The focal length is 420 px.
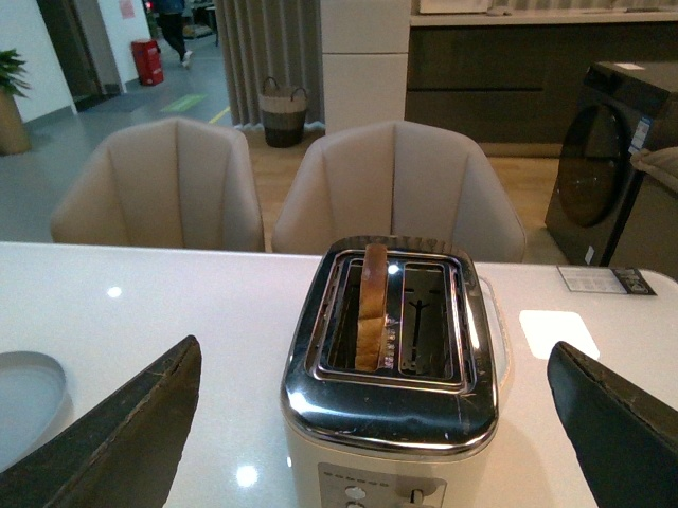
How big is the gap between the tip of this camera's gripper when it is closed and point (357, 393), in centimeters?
19.3

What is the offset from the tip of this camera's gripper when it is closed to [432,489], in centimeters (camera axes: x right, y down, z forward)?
(5.3, 12.8, 17.3)

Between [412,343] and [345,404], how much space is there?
20.6 cm

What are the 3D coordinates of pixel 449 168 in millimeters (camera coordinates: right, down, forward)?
(226, -185, 863)

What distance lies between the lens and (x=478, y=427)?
0.858 feet

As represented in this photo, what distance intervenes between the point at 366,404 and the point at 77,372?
44.6 centimetres

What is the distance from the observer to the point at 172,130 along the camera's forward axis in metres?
0.961

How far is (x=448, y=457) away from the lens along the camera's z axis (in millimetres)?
255

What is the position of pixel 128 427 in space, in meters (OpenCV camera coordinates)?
(-0.035, 0.028, 0.070)

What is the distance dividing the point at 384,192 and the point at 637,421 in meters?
0.839

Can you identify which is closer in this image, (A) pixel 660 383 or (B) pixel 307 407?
(B) pixel 307 407

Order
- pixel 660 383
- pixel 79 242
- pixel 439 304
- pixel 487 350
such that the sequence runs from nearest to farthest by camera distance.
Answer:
1. pixel 487 350
2. pixel 439 304
3. pixel 660 383
4. pixel 79 242

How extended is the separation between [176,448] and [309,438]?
196 millimetres

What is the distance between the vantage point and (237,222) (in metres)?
0.900

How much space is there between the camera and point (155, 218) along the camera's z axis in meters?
0.991

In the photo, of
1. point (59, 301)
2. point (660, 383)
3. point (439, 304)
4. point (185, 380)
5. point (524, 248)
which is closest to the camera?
point (185, 380)

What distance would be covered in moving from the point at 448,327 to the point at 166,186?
83.1 cm

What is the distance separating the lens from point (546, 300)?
2.171 feet

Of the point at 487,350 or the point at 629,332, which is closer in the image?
the point at 487,350

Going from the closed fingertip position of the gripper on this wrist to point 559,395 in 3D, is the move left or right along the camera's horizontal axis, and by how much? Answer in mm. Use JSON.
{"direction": "right", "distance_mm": 43}

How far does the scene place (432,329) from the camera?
1.425 ft

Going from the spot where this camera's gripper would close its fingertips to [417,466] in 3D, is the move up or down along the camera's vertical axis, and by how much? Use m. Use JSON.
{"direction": "down", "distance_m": 0.106}

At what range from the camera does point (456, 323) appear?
345 millimetres

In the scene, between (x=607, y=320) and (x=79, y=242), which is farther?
(x=79, y=242)

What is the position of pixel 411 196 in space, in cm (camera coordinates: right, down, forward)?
(15.2, -13.2, 88.8)

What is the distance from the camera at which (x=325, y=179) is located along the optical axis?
2.854 ft

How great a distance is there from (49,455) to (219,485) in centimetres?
41.4
